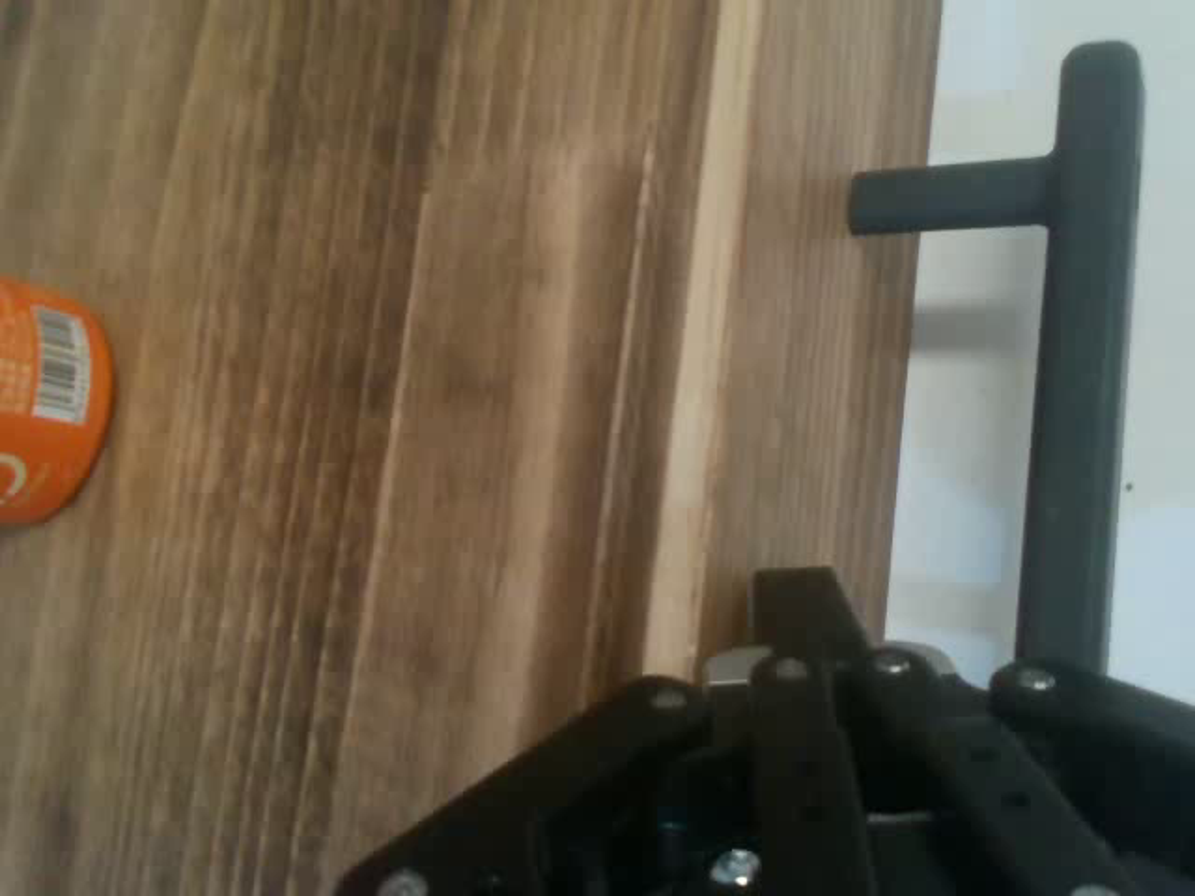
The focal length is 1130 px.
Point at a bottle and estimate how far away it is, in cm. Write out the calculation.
Location: (49, 420)
Opposite edges: (57, 295), (57, 512)
Span in pixels = 512 - 295 = 217 px
Real span ≈ 4.7 cm
Depth = focal length × real span / span in pixels = 1130 × 4.7 / 217 = 24.5 cm
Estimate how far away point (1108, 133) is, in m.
0.215
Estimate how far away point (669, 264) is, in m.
0.190
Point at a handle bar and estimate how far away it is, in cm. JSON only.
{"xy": [1083, 374], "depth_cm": 20.6}
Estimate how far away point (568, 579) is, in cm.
18.4
